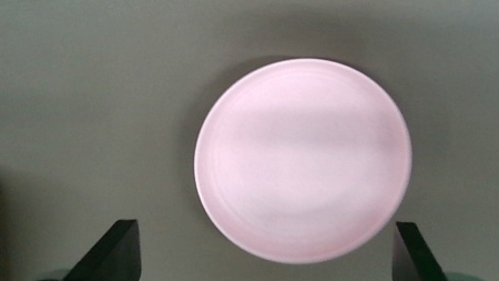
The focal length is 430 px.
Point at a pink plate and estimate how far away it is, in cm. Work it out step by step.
Position in the image: (305, 152)
Opposite edges: (195, 161), (410, 161)
Span in the image = 410 − 195 = 215 px
Actual span ≈ 19.9 cm
Distance = focal length × actual span / span in the image = 430 × 19.9 / 215 = 39.8 cm
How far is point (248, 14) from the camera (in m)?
0.382
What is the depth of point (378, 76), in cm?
41.3
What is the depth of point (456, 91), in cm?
42.7
